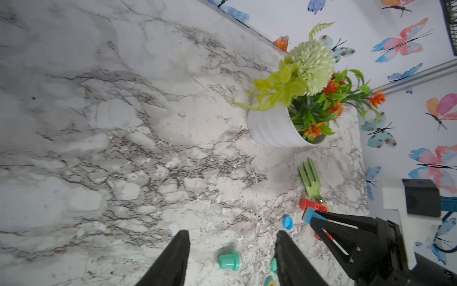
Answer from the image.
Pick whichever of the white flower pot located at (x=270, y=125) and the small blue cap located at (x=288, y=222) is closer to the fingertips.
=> the white flower pot
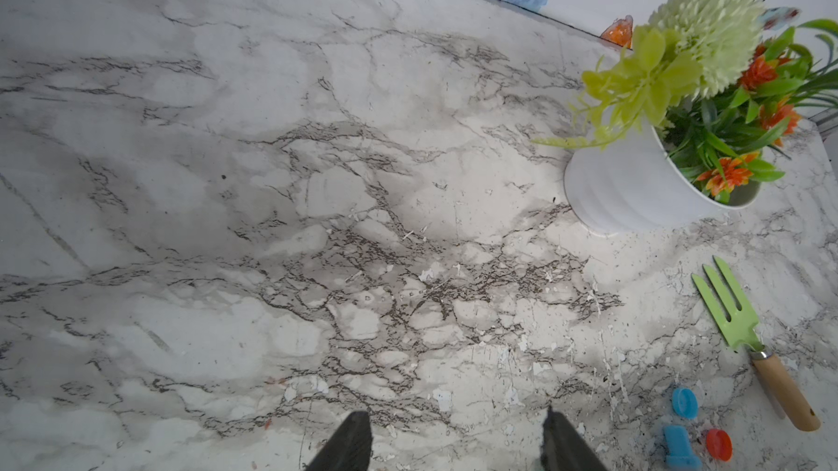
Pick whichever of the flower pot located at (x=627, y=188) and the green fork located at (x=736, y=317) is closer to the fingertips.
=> the flower pot
